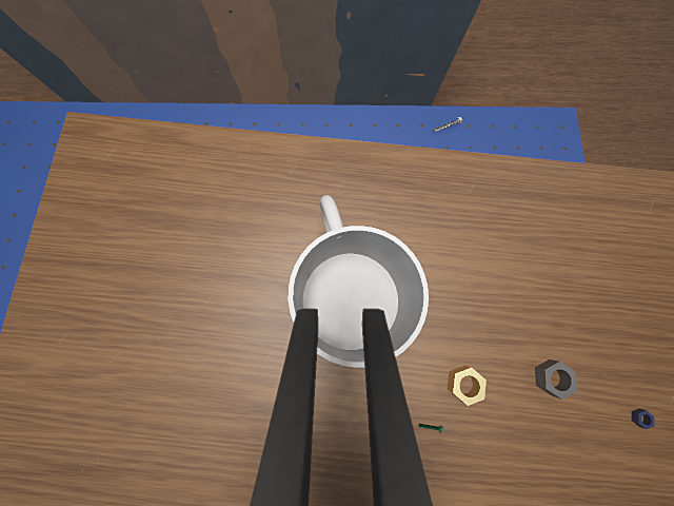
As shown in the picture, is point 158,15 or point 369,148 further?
point 158,15

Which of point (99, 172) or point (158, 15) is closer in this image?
point (99, 172)

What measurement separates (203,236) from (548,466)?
0.35 meters

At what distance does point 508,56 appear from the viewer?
3.977 feet

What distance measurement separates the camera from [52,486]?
0.25 m

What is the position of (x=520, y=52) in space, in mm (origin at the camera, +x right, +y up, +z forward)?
(705, 769, 1217)

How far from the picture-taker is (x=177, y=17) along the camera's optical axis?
1.914 feet

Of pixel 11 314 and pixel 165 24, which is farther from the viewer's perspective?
pixel 165 24

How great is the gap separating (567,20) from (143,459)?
181.5 centimetres

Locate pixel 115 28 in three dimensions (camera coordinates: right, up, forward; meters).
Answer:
(-0.423, 0.427, 0.606)

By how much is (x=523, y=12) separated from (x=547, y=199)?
1.42m

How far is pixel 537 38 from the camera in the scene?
1.23 meters

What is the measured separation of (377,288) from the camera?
28.1 centimetres

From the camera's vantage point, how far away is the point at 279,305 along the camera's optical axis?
280mm

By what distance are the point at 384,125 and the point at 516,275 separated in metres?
0.19

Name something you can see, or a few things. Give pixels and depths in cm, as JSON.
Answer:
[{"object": "mug", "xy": [356, 286], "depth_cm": 28.1}, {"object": "nut", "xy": [475, 389], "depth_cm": 26.3}, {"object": "bolt", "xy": [432, 427], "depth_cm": 25.9}]

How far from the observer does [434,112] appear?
323 mm

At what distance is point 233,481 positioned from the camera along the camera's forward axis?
0.825ft
